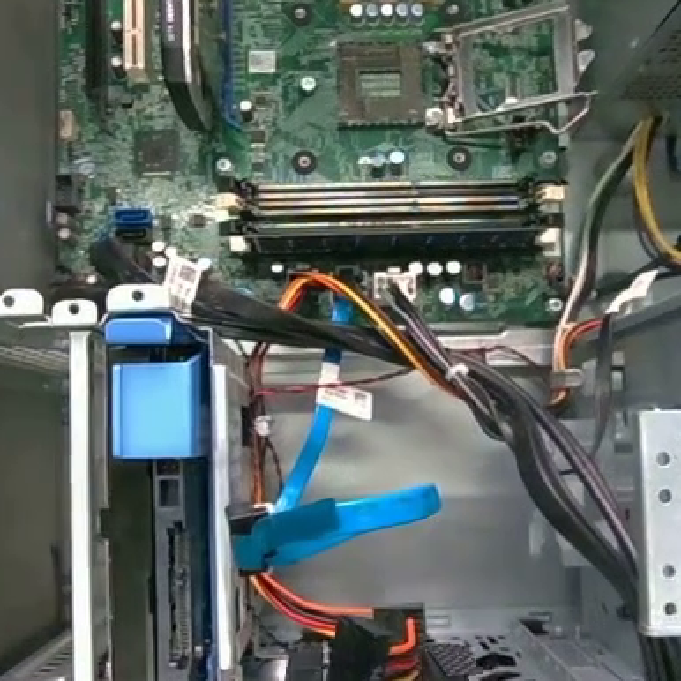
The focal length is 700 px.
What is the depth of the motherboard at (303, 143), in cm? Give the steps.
Actual span ≈ 24.2 cm
Opposite edges: (59, 135), (562, 152)
Span in the image = √((562 − 59)² + (152 − 135)²) = 503 px
Distance from the camera = focal length × actual span ÷ span in the image = 700 × 24.2 ÷ 503 = 33.7 cm
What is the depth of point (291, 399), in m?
0.346
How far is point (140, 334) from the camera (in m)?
0.189
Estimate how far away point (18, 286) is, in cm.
27.6
